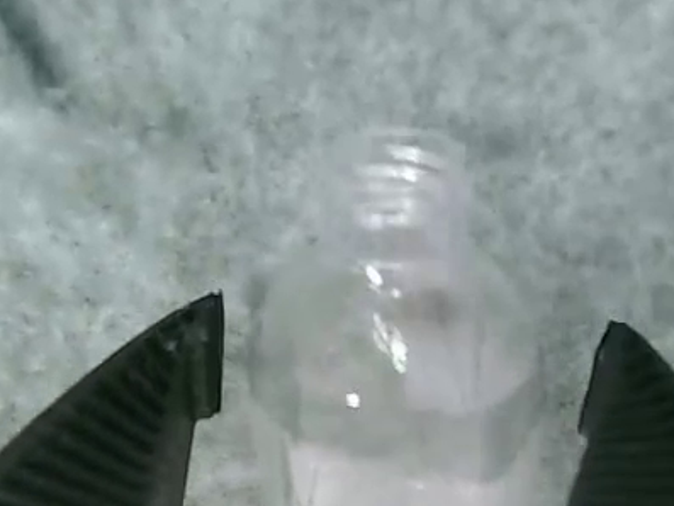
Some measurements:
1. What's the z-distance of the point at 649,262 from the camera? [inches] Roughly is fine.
5in.
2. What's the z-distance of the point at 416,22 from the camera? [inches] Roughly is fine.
4in.
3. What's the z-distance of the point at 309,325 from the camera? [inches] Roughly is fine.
5in.
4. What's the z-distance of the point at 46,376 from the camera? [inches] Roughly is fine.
6in.
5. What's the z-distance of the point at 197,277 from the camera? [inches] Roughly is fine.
5in.
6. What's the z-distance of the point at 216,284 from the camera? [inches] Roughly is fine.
5in.
